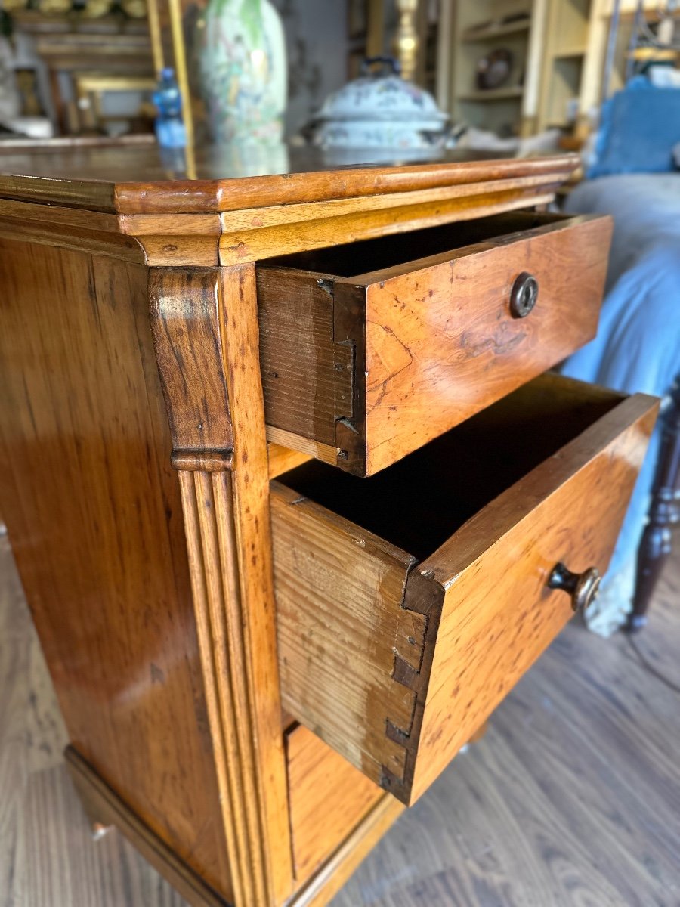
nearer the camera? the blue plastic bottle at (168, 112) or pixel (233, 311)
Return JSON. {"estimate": "pixel (233, 311)"}
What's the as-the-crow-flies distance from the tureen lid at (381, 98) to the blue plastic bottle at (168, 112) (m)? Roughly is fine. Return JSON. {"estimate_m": 0.5}
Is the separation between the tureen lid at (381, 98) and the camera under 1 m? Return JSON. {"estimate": false}
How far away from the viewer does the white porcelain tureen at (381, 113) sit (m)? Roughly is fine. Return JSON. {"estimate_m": 2.0}
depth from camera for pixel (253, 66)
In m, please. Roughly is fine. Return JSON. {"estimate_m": 1.8}
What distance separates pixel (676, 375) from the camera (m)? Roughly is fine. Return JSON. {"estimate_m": 1.9}
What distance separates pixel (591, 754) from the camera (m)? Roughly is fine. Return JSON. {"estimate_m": 1.8}
